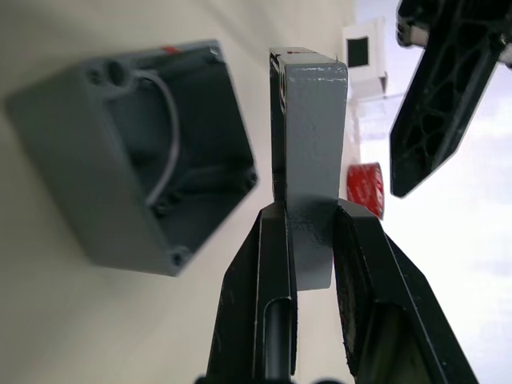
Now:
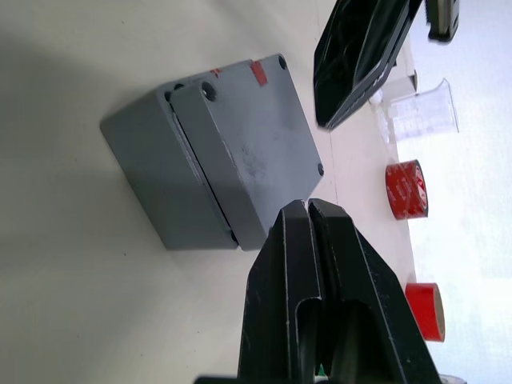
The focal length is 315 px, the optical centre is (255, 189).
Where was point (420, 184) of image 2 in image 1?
[379, 187]
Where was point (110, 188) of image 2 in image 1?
[12, 181]
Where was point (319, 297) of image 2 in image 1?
on the gripper
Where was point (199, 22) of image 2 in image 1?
out of view
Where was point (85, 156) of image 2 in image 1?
out of view
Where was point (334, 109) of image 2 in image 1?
moved
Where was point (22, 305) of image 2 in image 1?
out of view
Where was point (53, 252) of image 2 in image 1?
out of view
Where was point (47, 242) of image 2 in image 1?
out of view
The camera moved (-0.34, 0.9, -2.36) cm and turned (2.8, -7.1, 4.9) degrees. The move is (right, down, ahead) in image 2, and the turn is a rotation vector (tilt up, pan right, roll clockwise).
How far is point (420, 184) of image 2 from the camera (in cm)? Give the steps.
Match in image 1: (379, 187)
Lens distortion: small
Without the rotation = (379, 187) rotated by (-2.8, 7.1, -4.9) degrees = (427, 190)
Disparity in x = 427 - 420 = 7 px, too small to triangulate
Depth ≈ 54.7 cm
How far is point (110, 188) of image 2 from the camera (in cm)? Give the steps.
Match in image 1: (12, 181)
Lens distortion: small
Without the rotation = (12, 181) rotated by (-2.8, 7.1, -4.9) degrees = (70, 214)
Disparity in x = 70 - 110 = -40 px
Pixels from centre = 70 - 255 = -185 px
Depth = (focal length · move right - pixels from centre · move ahead) / disparity = (315 · (-0.34) - (-185) · (-2.36)) / (-40) = (-107.1 - 436.6) / (-40) = -543.7 / (-40) = 13.6 cm
